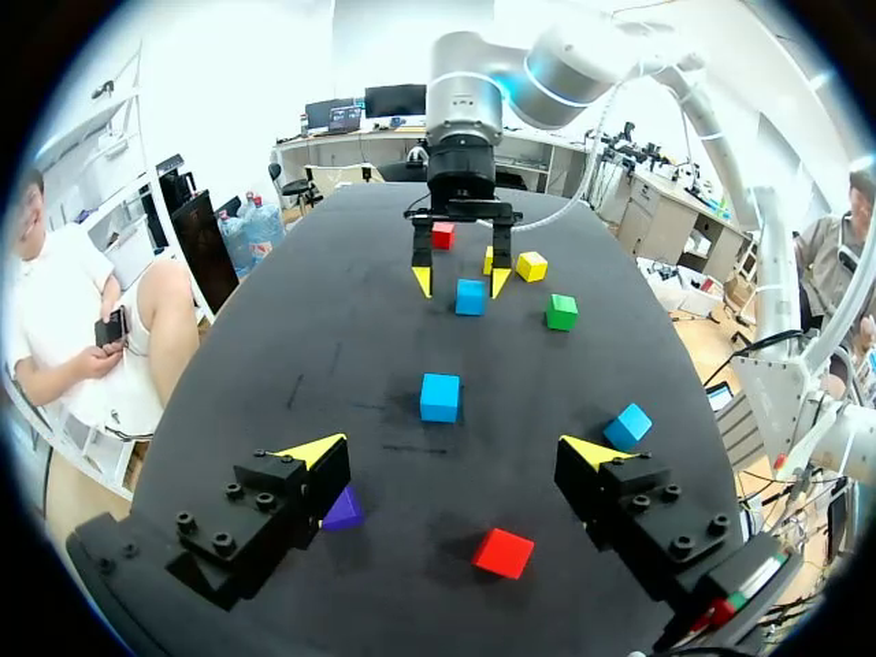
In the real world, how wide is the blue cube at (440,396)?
Roughly 1.2 inches.
